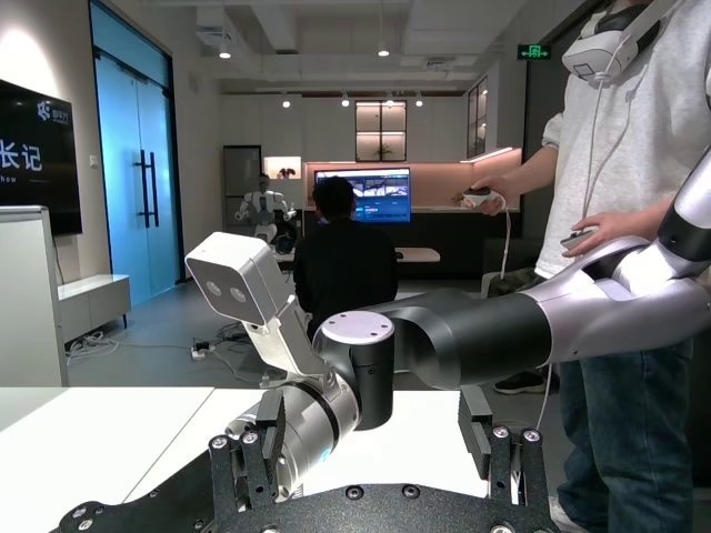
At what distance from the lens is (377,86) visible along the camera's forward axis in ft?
20.701

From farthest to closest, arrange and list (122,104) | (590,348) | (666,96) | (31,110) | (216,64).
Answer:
(216,64) → (122,104) → (31,110) → (666,96) → (590,348)

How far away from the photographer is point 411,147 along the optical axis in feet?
21.061

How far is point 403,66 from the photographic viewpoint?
6.106m

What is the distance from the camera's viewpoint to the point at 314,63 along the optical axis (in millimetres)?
6118

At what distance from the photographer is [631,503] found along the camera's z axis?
89.6 cm

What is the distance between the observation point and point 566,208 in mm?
948

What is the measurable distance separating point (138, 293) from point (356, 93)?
4.069 m

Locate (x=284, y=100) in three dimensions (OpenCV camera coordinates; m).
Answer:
(-1.008, -2.446, 6.323)

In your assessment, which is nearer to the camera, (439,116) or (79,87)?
(79,87)

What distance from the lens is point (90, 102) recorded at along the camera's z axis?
359.8 cm

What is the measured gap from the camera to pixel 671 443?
2.843 ft

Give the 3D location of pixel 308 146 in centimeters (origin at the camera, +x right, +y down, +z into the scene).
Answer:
(-67.6, -180.4, 640.6)

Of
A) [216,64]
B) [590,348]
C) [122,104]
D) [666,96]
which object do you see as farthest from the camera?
[216,64]

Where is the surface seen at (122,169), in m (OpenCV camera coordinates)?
(-2.178, -0.938, 4.081)

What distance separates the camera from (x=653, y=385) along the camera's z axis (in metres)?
0.860

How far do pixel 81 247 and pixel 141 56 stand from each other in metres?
2.134

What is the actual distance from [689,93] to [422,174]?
5382 millimetres

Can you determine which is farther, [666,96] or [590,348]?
[666,96]

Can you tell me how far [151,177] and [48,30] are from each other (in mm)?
1624

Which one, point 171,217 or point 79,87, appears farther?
point 171,217

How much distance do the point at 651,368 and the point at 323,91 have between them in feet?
20.395

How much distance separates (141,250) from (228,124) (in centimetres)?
275.5
